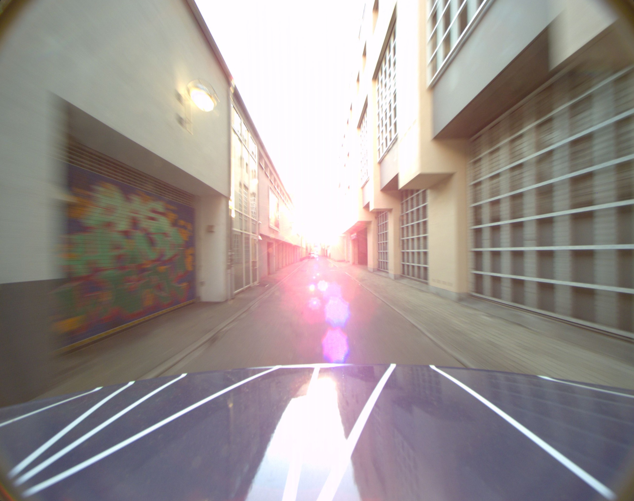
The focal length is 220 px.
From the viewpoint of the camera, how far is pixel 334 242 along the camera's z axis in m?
40.1

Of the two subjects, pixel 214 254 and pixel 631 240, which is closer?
pixel 631 240

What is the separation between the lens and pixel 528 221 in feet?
14.6

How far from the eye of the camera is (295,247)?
109 ft

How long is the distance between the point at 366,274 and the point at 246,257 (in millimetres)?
8612

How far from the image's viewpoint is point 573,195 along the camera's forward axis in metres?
3.70

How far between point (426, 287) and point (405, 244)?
2.71 metres

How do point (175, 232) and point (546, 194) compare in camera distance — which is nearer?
point (546, 194)

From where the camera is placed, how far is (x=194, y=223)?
6933mm

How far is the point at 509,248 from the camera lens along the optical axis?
4916 millimetres

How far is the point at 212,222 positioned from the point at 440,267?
23.8 ft

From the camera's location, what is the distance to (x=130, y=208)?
183 inches

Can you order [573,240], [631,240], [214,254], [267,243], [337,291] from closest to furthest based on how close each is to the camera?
[631,240] < [573,240] < [214,254] < [337,291] < [267,243]

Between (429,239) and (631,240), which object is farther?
(429,239)

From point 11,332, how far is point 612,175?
745 cm

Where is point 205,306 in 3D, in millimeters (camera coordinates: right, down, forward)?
(-3549, 1689, 7030)

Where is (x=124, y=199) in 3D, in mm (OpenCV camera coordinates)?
(-3916, -1090, 4510)

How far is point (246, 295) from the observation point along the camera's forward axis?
880 cm

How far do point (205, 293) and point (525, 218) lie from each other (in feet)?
27.6

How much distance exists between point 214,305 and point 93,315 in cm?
330

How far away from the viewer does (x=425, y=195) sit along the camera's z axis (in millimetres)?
8734

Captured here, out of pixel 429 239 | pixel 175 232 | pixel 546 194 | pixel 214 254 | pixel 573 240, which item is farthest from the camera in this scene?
pixel 429 239

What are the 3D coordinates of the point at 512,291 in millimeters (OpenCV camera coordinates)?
(4274, 845, 4900)
